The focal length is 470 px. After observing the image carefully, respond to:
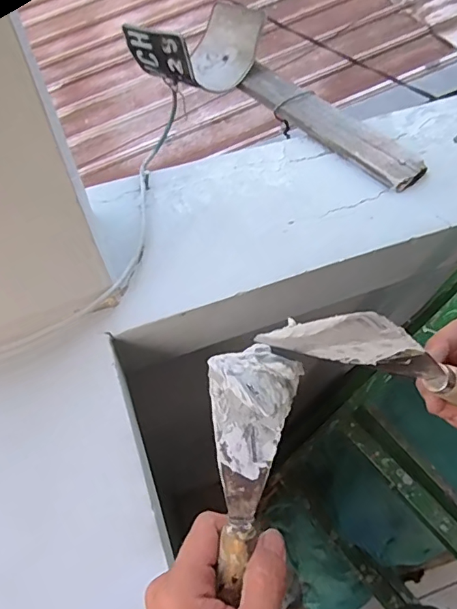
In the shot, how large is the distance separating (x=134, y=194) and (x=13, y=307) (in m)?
0.208

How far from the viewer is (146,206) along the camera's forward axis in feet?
1.877

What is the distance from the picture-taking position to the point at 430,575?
1.041 m

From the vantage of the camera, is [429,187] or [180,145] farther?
[180,145]

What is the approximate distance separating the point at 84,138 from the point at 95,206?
81.08 inches

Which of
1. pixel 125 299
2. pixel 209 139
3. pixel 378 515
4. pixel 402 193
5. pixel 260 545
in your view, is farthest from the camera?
pixel 209 139

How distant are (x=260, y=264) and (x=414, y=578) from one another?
0.924 m

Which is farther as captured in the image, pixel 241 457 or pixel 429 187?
pixel 429 187

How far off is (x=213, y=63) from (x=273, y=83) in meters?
0.111

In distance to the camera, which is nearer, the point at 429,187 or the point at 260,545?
the point at 260,545

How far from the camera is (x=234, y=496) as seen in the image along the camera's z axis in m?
0.258

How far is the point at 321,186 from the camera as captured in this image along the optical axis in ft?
1.961

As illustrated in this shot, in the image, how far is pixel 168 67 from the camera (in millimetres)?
643

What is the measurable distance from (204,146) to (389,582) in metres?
1.822

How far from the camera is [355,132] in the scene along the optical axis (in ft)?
2.085

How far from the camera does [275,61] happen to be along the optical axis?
2.577 metres

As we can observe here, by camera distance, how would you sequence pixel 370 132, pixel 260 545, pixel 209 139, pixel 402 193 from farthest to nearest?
1. pixel 209 139
2. pixel 370 132
3. pixel 402 193
4. pixel 260 545

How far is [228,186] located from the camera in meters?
0.598

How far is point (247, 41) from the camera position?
0.717 meters

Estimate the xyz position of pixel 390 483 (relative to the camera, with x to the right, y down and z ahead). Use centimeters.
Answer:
(26.9, 29.8, 77.9)

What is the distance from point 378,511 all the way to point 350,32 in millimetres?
2450

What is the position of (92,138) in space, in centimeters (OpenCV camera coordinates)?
(-70.3, -85.8, 242.0)

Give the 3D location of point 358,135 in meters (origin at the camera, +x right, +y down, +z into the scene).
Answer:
(0.176, -0.229, 0.633)
